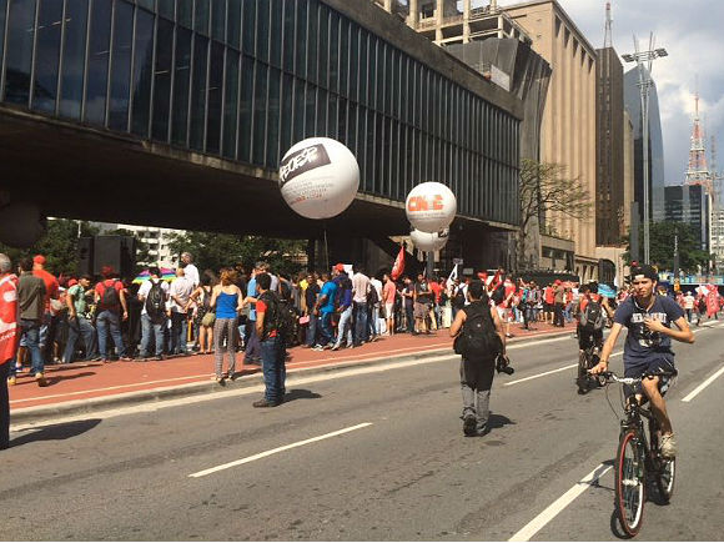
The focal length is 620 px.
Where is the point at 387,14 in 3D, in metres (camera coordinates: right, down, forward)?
(1.39, -13.95, 33.46)

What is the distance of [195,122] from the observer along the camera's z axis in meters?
22.7

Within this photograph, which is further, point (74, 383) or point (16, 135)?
point (16, 135)

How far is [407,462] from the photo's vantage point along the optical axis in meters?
6.05

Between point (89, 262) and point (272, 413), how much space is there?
8.59 meters

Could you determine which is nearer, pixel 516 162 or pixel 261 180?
pixel 261 180

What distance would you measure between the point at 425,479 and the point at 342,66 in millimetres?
27737

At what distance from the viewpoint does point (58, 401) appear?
28.3 feet

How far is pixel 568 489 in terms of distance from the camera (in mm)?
5267

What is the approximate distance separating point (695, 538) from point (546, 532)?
1018mm

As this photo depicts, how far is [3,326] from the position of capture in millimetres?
6610

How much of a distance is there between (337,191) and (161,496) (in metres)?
9.56

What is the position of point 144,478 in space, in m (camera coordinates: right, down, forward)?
(-1.96, 1.86, 5.56)

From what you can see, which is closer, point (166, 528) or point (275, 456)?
point (166, 528)

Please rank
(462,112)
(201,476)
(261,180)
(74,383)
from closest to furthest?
1. (201,476)
2. (74,383)
3. (261,180)
4. (462,112)

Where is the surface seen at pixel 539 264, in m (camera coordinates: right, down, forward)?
(18.98, -0.80, 65.66)

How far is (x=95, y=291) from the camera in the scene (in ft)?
42.0

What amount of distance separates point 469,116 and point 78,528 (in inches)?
1572

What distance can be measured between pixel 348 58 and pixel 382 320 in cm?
1618

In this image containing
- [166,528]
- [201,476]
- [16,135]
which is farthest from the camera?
[16,135]

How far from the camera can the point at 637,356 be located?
520 centimetres

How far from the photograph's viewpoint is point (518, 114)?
155 feet

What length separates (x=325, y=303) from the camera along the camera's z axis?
52.0ft
